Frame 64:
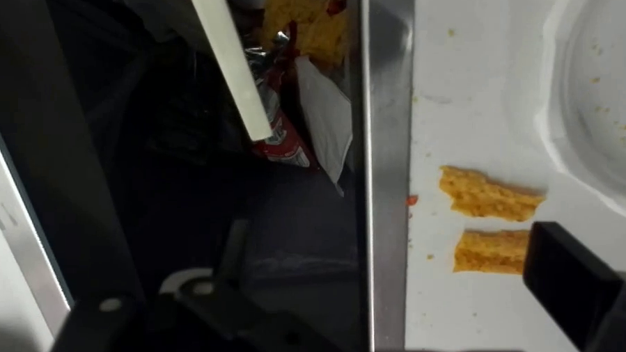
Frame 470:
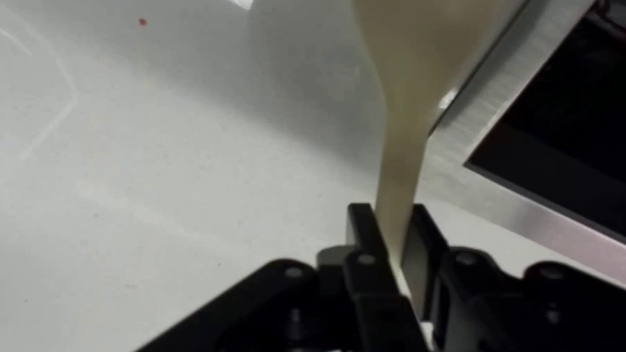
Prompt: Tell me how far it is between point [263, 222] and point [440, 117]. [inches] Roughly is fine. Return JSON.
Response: {"answer_in": 3}

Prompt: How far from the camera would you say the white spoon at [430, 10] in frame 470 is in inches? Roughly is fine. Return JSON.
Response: {"answer_in": 6}

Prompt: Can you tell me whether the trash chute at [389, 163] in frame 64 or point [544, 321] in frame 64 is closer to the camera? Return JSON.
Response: {"answer": "trash chute at [389, 163] in frame 64"}

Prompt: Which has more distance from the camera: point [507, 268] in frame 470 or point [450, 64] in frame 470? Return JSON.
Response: {"answer": "point [507, 268] in frame 470"}

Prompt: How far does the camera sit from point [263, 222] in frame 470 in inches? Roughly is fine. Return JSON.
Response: {"answer_in": 8}

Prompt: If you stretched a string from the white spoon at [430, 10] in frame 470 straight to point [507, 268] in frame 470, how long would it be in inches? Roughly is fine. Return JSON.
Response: {"answer_in": 5}

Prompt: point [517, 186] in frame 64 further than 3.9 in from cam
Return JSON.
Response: {"answer": true}

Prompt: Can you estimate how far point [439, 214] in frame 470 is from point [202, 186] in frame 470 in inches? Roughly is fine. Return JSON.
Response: {"answer_in": 4}

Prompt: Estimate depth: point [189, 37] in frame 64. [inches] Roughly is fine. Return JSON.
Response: {"answer_in": 21}

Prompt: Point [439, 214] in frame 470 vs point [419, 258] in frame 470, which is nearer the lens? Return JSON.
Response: {"answer": "point [419, 258] in frame 470"}

